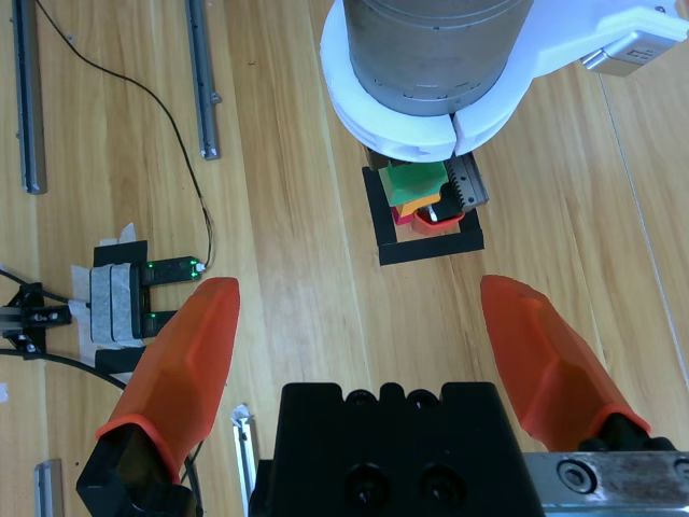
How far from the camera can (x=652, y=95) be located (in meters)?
0.422

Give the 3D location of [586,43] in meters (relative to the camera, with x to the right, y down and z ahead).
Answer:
(0.102, -0.094, 0.176)

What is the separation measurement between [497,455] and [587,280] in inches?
15.32

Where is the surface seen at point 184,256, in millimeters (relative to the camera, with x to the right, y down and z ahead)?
(-157, -10, 413)

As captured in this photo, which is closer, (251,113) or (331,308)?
(331,308)

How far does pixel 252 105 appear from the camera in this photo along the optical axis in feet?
1.452

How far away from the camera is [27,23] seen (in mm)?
459

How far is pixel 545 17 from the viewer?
175 millimetres

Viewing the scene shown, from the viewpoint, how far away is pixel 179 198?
43.1 centimetres

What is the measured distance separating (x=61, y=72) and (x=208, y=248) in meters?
0.264

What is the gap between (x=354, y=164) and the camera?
1.402 ft

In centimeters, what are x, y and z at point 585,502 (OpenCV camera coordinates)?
(4.0, 3.9, 6.9)

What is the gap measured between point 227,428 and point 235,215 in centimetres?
20.5

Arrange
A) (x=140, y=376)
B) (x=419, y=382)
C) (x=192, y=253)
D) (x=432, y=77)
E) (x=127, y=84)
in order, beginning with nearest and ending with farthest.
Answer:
(x=140, y=376) → (x=432, y=77) → (x=419, y=382) → (x=192, y=253) → (x=127, y=84)

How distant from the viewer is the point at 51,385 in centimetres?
41.0

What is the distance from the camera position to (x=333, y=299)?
1.341 feet

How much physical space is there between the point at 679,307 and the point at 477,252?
0.193 metres

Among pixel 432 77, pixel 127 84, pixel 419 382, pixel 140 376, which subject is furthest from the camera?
pixel 127 84

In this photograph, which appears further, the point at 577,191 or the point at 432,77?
the point at 577,191

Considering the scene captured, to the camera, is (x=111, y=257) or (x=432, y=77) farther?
(x=111, y=257)

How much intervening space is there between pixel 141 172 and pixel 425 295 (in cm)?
31.7

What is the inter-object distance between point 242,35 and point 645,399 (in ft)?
1.775

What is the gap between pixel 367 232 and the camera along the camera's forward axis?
417 mm
